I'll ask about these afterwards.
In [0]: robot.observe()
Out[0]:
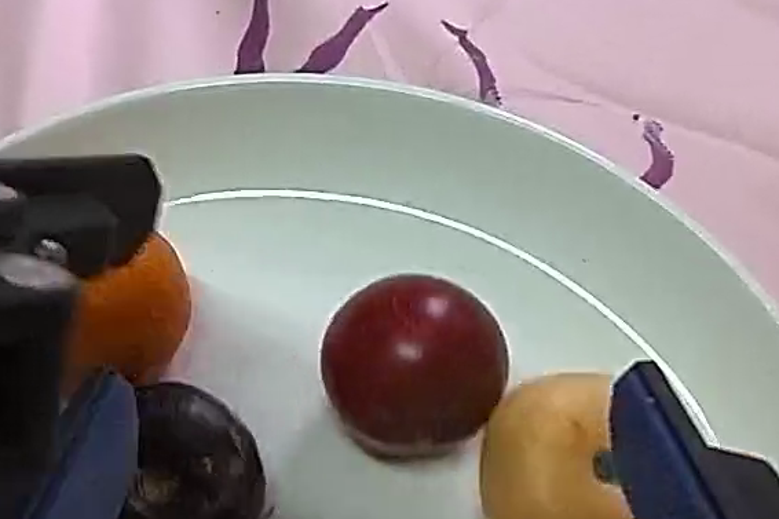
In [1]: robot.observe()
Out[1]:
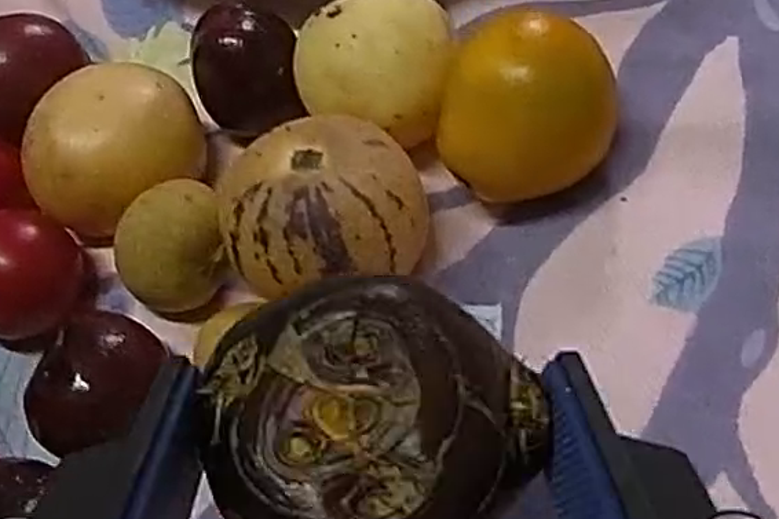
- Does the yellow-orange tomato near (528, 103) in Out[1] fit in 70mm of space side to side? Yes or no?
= yes
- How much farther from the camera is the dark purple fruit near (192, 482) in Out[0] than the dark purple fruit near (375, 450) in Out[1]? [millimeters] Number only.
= 60
